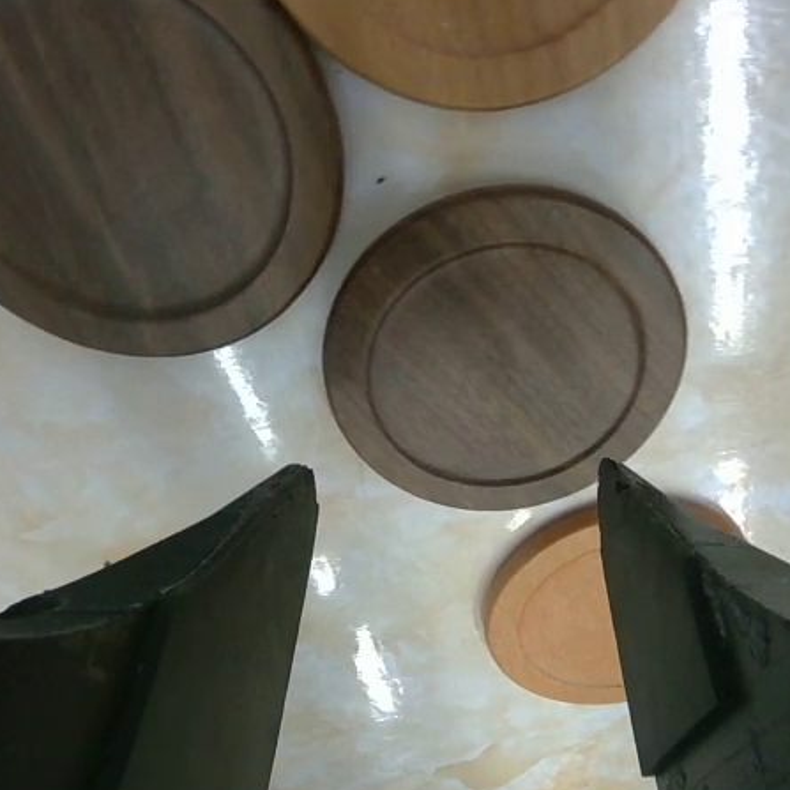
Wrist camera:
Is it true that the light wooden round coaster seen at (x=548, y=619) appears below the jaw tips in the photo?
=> Yes.
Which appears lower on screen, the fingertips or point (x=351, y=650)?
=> Point (x=351, y=650) is lower in the image.
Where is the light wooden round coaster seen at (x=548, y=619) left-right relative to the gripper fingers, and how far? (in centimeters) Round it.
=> Looks like 3 centimeters right.
